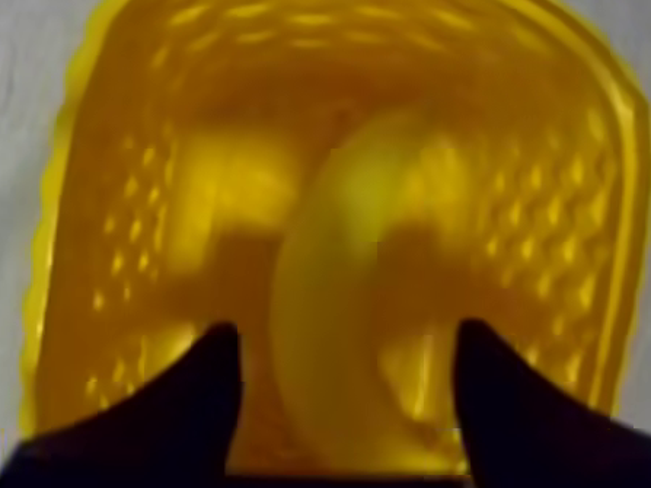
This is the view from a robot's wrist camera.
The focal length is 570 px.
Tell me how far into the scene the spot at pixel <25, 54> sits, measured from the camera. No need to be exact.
Looks like 23 centimetres.

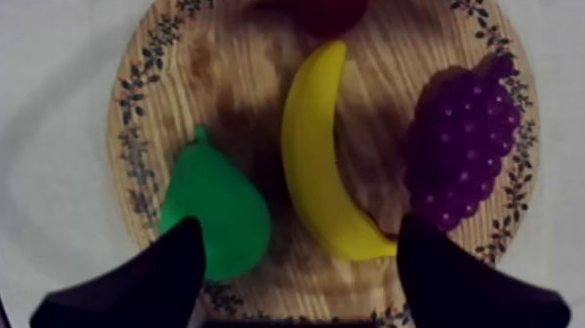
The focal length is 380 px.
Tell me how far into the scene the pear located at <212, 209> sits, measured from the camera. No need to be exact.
Looks like 20 centimetres.

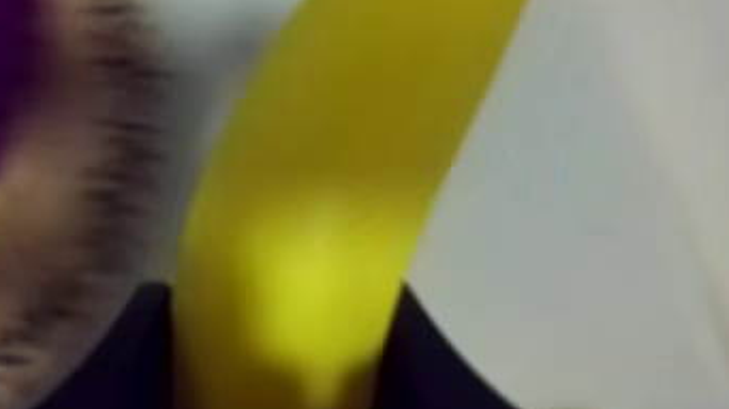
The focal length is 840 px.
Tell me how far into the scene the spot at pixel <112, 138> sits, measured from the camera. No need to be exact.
Looks like 34 centimetres.

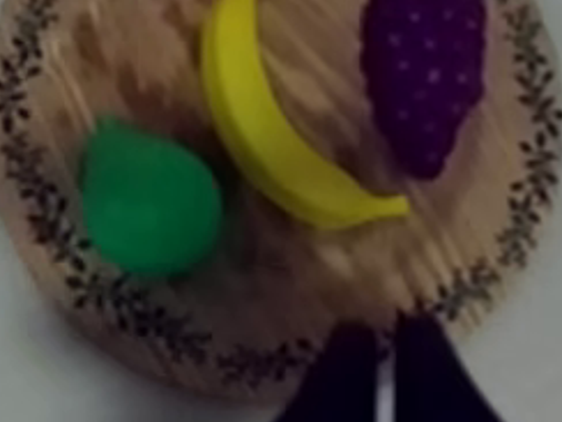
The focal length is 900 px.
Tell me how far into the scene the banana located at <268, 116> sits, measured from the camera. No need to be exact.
Looks like 42 centimetres.

